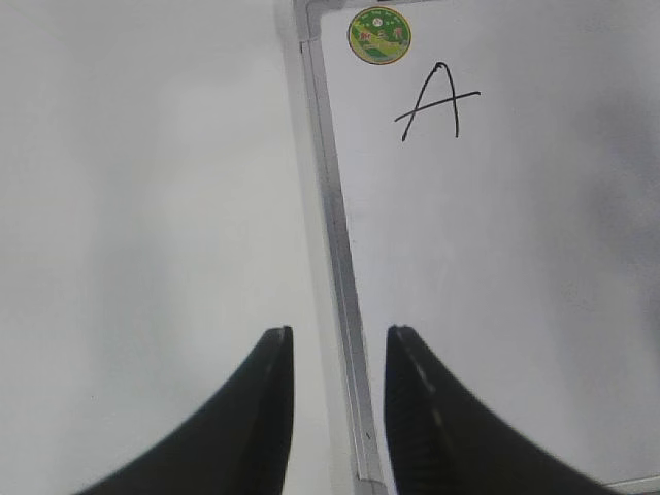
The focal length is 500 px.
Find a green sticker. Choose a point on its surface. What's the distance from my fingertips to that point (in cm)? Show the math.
Where the fingertips would meet: pixel (342, 370), depth ≈ 12.0 cm
Green sticker: pixel (378, 31), depth ≈ 45.2 cm
Ahead = object depth − fingertip depth = 45.2 − 12.0 = 33.2 cm
Right of the fingertips ≈ 3.9 cm
Down from the fingertips ≈ -21.2 cm
Distance = √(ahead² + right² + down²) = √(33.2² + 3.9² + (-21.2)²) = 39.6 cm
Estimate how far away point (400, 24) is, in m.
0.452
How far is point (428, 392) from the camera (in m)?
0.087
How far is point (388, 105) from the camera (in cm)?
43.9
